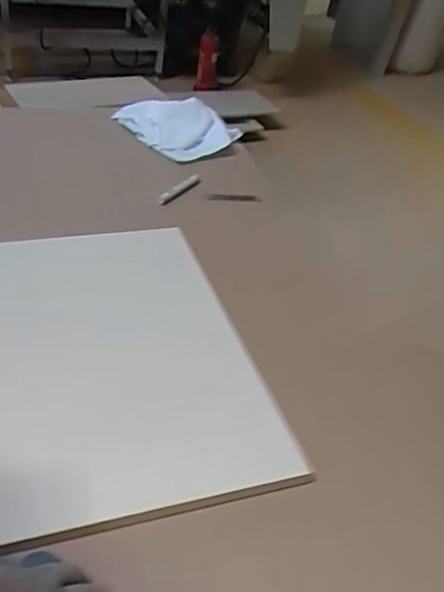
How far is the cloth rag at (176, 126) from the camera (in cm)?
99.9
